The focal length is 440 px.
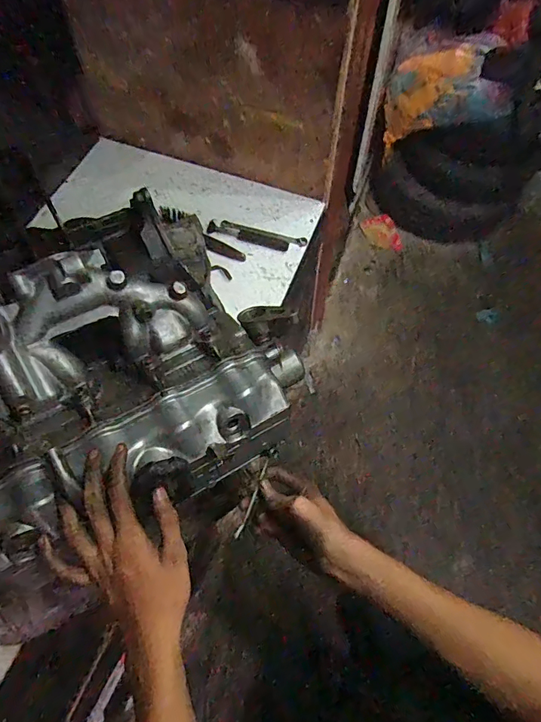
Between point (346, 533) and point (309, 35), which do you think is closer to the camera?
point (346, 533)

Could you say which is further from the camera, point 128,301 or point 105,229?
point 105,229

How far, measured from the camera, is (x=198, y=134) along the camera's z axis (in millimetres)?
936

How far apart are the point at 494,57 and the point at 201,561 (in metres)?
1.461

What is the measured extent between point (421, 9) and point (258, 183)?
862 millimetres

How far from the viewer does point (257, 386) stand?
1.506ft

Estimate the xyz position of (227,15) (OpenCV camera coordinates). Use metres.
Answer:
(-0.073, -0.578, 0.731)

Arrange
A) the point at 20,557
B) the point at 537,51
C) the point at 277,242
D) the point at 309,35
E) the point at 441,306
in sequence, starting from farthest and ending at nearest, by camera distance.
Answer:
1. the point at 441,306
2. the point at 537,51
3. the point at 277,242
4. the point at 309,35
5. the point at 20,557

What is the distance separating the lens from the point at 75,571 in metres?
0.384

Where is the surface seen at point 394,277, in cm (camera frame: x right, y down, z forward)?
(47.1, -31.9, 165.6)

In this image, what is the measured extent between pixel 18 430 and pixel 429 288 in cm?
148.6

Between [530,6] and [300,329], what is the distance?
1038 mm

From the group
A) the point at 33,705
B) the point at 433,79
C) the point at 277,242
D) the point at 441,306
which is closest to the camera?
the point at 33,705

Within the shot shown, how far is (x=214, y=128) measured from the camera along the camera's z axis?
35.88 inches

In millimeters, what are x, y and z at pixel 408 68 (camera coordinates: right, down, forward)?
(428, -904, 1349)

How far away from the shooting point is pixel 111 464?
39.7cm

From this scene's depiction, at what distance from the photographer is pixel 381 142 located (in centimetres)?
157.3

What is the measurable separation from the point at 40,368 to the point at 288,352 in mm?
270

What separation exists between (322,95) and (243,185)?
0.884 feet

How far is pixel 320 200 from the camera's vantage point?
93.6cm

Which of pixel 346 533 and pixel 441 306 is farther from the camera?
pixel 441 306

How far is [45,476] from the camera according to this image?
399mm

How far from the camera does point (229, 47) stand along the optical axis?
2.522 feet
